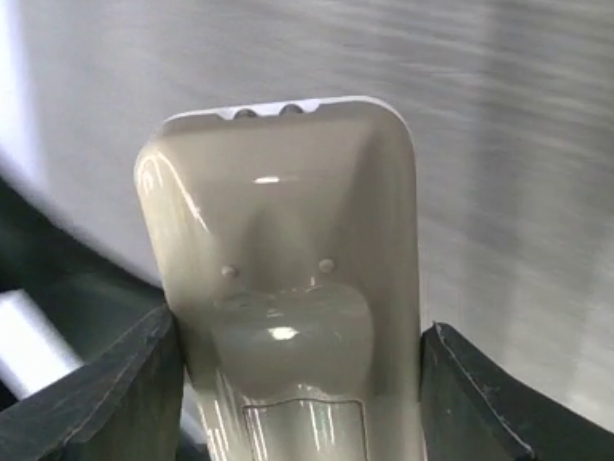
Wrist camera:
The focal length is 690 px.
(1) Relative to the camera, is pixel (527, 225) farther off than pixel (134, 203)? Answer in JSON.
Solution: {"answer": false}
(2) Pixel (78, 93) closer than pixel (602, 289)? Answer in JSON.
Solution: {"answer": false}
(3) Please verify whether the lens is less than 4 inches from pixel (535, 332). Answer in JSON.
Solution: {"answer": false}
(4) How much distance separates the camera from pixel (122, 449), in inches? Answer in JSON.
Solution: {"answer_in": 3.8}
(5) What's the distance to pixel (595, 109) from the camera position, in inches? Answer in JSON.
Solution: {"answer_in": 6.7}
